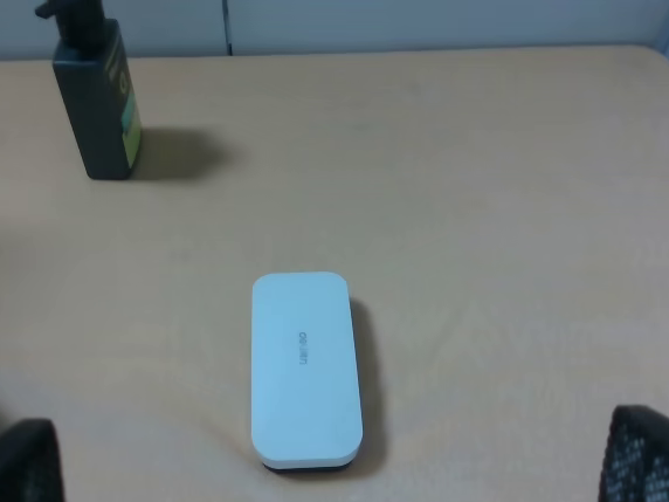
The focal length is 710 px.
Prompt: The white box width in centimetres?
Response: 5.7 cm.

Prompt: Tell me the distance from the viewpoint to the white box. (Unit: centimetres)
Response: 38.5 cm.

